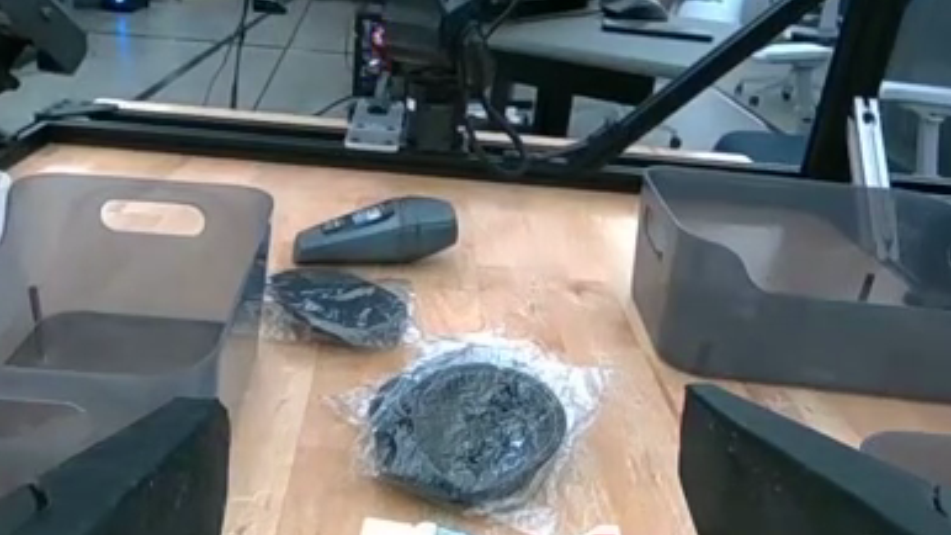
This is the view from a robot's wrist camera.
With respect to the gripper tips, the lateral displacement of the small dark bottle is 0.013 m to the left.
